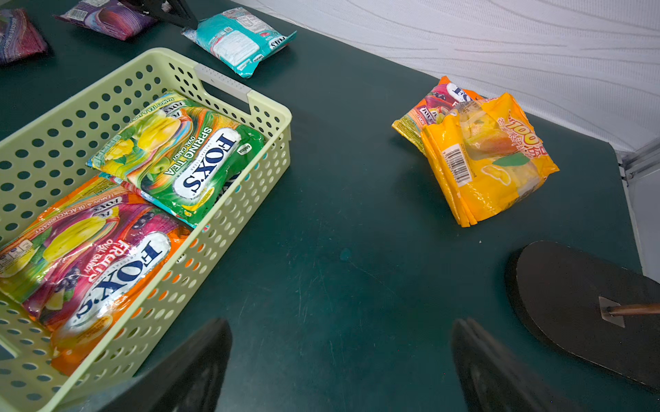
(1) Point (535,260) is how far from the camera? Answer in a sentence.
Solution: The camera is separated from point (535,260) by 11.6 inches.
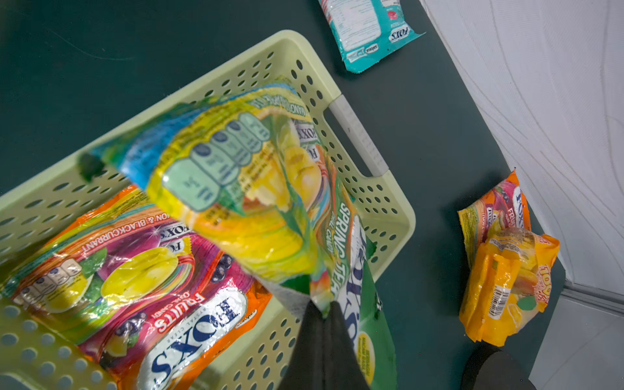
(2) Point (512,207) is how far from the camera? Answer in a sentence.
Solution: The camera is separated from point (512,207) by 15.1 inches.
